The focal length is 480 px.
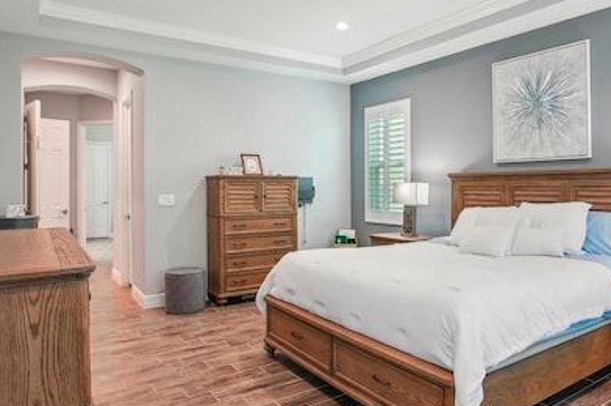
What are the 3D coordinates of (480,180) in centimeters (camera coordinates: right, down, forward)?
(176, -23, 466)

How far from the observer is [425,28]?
190 inches

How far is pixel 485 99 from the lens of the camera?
15.6 feet

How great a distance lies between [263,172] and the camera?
6.13m

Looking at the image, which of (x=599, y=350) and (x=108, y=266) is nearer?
(x=599, y=350)

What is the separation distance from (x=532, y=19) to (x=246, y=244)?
3718 mm

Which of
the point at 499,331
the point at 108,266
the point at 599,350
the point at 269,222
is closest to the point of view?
the point at 499,331

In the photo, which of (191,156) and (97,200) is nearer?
(191,156)

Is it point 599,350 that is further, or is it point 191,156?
point 191,156

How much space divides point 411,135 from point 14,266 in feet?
15.6

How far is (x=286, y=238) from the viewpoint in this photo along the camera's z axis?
5839 millimetres

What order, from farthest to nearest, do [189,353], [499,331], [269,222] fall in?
[269,222], [189,353], [499,331]

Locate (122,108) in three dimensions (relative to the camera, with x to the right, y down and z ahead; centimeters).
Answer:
(-229, -122, 665)

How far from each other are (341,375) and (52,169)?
7579mm

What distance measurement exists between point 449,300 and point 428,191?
10.8ft

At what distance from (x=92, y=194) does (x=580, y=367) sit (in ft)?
35.7

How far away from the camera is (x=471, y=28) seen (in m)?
4.38

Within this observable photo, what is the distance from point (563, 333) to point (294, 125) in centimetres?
444

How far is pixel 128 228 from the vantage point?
6691 millimetres

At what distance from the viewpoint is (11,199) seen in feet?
16.3

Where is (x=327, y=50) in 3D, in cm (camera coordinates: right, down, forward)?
(29, -184, 583)

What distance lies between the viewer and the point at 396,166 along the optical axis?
601 centimetres

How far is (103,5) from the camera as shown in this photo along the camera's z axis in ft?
15.2
